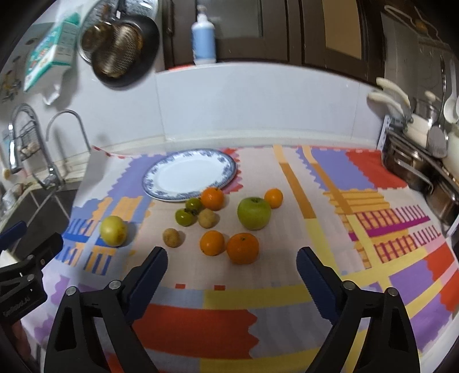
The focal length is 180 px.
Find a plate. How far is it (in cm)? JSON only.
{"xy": [177, 178], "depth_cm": 38.6}
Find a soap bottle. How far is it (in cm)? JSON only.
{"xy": [203, 48], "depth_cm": 32.1}
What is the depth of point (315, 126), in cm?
45.1
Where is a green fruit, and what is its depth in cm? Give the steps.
Pixel: (184, 218)
Opposite edges: (177, 210), (190, 224)
Size in pixels = √((190 − 177)² + (224 − 210)²) = 19 px
Physical size ≈ 3.0 cm
Distance = focal length × physical size ÷ size in pixels = 180 × 3.0 ÷ 19 = 28.4 cm
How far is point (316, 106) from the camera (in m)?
0.41
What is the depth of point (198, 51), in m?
0.33
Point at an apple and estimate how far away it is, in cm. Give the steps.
Pixel: (254, 210)
Opposite edges: (254, 196), (254, 230)
Size in pixels = 230 − 196 = 34 px
Physical size ≈ 4.8 cm
Distance = focal length × physical size ÷ size in pixels = 180 × 4.8 ÷ 34 = 25.4 cm
